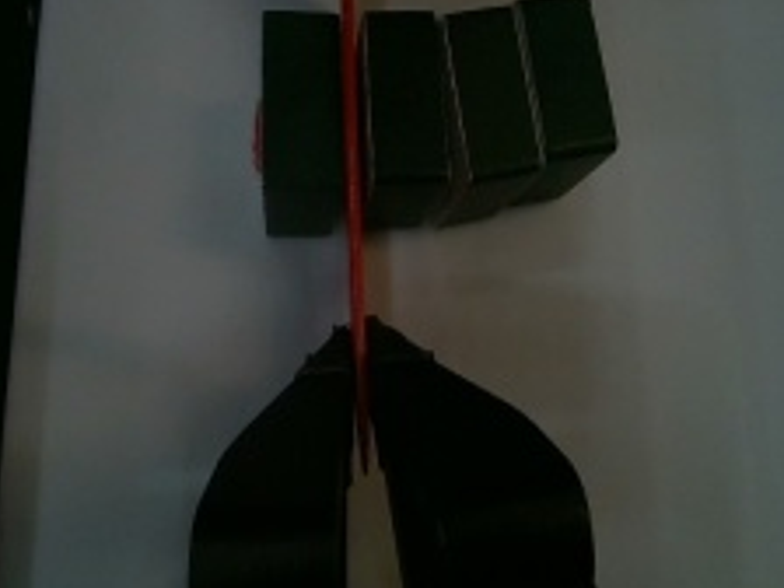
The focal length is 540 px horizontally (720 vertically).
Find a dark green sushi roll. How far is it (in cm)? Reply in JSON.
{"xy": [481, 113], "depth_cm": 13.1}
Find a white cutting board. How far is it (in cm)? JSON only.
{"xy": [148, 341], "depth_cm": 14.5}
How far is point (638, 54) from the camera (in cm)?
17.4
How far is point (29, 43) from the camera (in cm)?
15.9
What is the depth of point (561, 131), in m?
0.131
